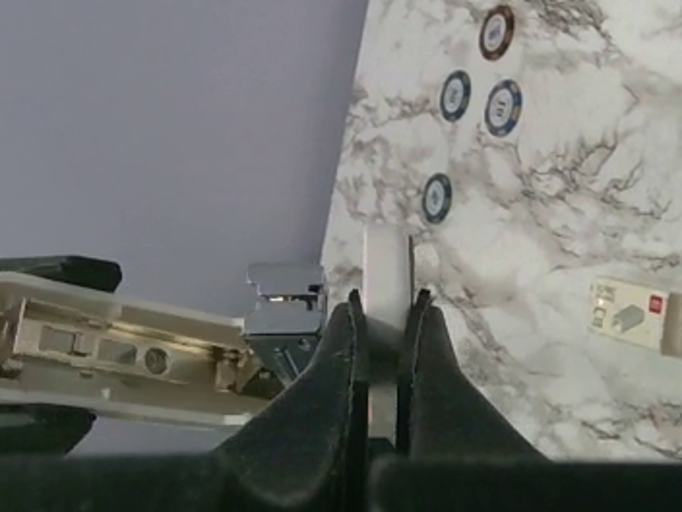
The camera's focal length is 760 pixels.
The stapler near (390, 262) sits 0.14m from the camera.
The estimated depth of the surface at (148, 86) from the camera is 0.73m.
The surface at (632, 369) appears at a camera distance of 0.39m.
